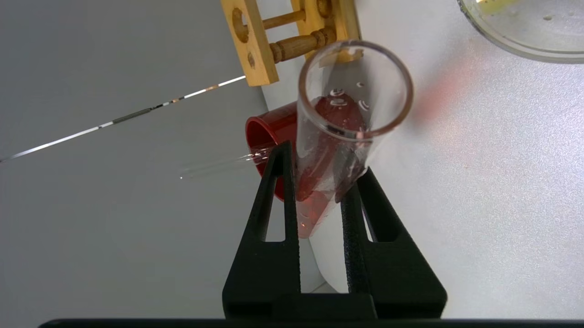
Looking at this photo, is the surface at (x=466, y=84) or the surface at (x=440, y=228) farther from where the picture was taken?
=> The surface at (x=440, y=228)
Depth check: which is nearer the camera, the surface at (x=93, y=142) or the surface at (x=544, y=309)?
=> The surface at (x=544, y=309)
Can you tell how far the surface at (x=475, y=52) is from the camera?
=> 16.3 cm
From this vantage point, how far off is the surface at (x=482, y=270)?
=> 22.4 cm
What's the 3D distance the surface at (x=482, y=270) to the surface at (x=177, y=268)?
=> 38.6 cm
